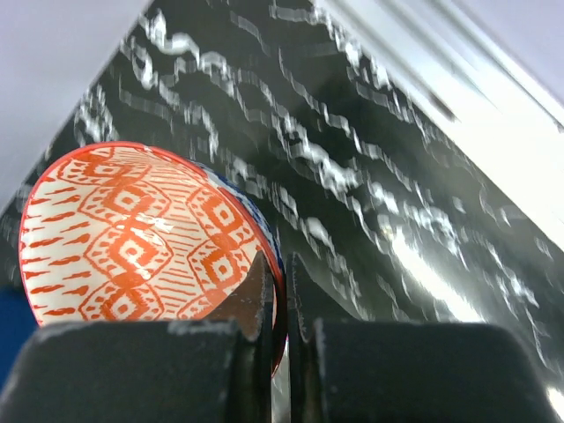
### Does this frame include the red-patterned bowl? Answer yes or no.
Yes.

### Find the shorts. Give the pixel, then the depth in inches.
No shorts in this image.

### Where along the depth axis is point (63, 193), counting from the camera, in inches? Just the number.
5.6

